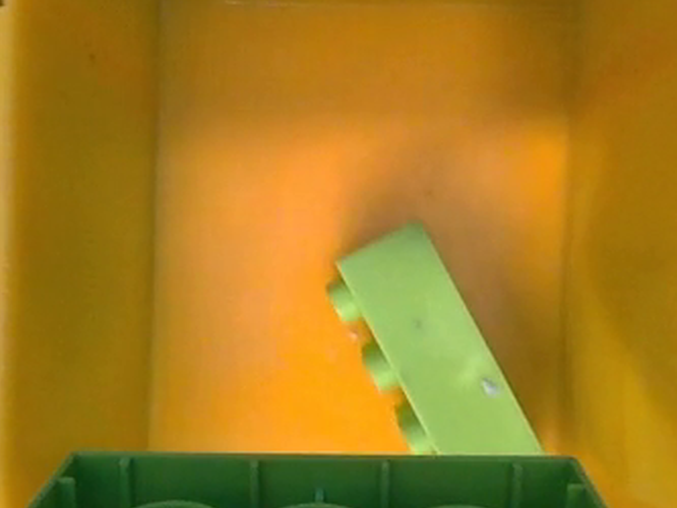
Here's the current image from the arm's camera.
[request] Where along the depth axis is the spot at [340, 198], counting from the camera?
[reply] 0.191 m
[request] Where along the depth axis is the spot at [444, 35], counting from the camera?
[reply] 0.192 m
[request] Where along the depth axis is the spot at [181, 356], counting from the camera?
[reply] 0.190 m
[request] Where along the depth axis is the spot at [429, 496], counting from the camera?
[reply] 0.086 m
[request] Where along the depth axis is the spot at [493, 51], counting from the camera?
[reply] 0.192 m
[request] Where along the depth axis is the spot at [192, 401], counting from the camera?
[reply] 0.190 m
